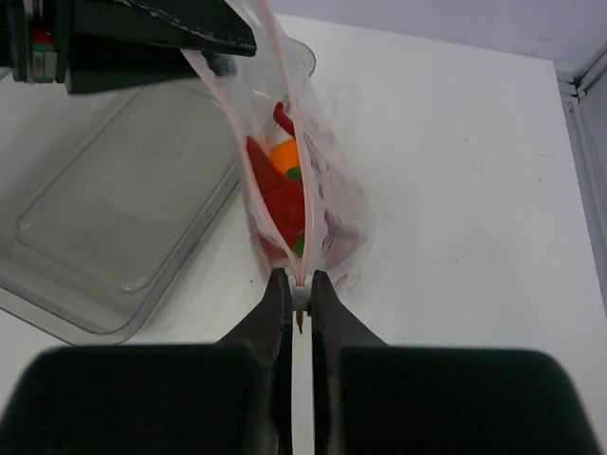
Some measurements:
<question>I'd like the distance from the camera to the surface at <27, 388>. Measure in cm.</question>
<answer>Roughly 3.2 cm.</answer>
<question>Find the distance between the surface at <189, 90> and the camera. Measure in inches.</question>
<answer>The surface at <189, 90> sits about 21.3 in away.</answer>
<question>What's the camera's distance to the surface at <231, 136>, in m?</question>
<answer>Depth: 0.511 m.</answer>
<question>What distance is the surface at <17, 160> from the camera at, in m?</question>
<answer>It's 0.467 m away.</answer>
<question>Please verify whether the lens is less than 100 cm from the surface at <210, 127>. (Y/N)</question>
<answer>Y</answer>
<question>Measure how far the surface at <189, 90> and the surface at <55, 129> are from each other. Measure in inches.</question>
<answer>About 7.3 in apart.</answer>
